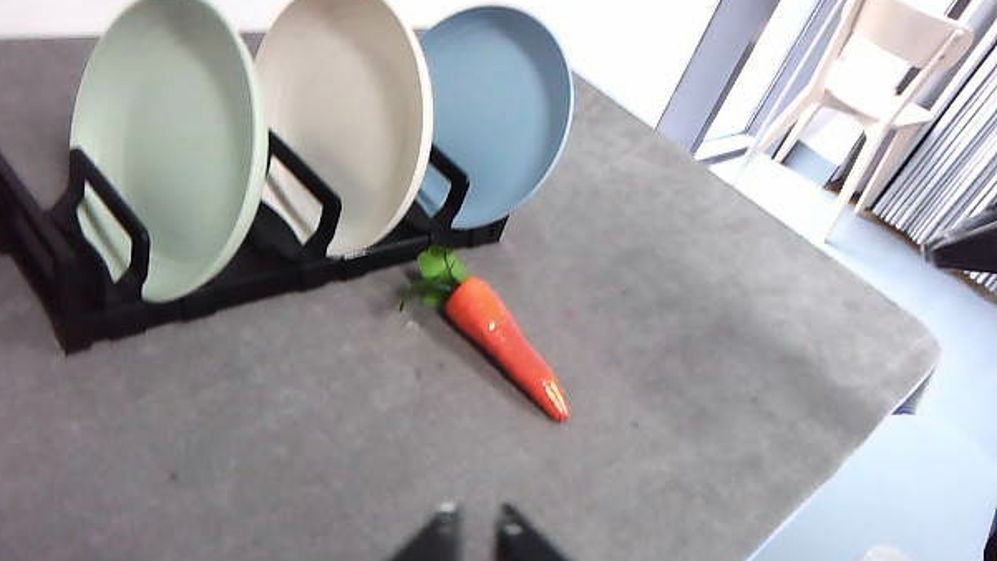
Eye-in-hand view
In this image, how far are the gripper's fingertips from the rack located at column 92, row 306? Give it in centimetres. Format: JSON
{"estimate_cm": 43.9}
